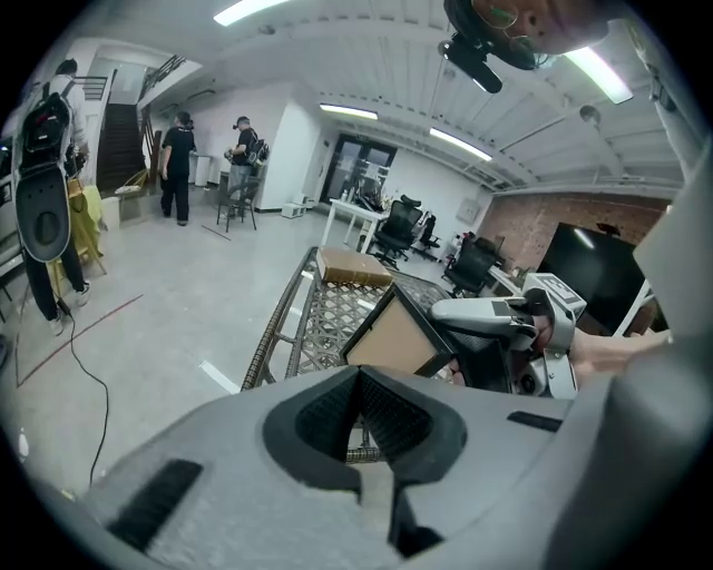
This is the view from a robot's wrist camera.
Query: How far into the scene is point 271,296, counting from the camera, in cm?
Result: 123.8 cm.
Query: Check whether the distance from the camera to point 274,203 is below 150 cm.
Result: Nope.
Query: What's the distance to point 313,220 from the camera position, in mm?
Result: 3741 mm.
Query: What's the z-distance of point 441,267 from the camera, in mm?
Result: 4244 mm.
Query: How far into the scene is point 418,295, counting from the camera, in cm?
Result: 59.5 cm.
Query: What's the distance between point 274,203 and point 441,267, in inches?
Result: 173.1 in.
